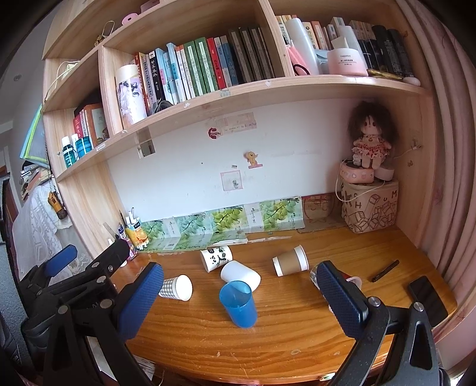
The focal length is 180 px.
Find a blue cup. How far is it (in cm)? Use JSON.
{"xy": [235, 294], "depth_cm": 34.0}
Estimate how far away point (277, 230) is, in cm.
67.1
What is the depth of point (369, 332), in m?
0.046
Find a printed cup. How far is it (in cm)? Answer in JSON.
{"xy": [177, 287], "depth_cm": 42.0}
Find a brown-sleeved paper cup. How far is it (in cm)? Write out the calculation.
Pixel: (293, 262)
Edges: (274, 267), (306, 256)
Apparent size = √((306 − 274)² + (267 − 256)²) = 34 px
Physical size ≈ 8.3 cm
Distance from the camera = focal length × physical size ÷ apparent size = 180 × 8.3 ÷ 34 = 43.9 cm
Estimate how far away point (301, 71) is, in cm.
25.2
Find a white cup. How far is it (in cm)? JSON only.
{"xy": [233, 271], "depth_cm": 44.8}
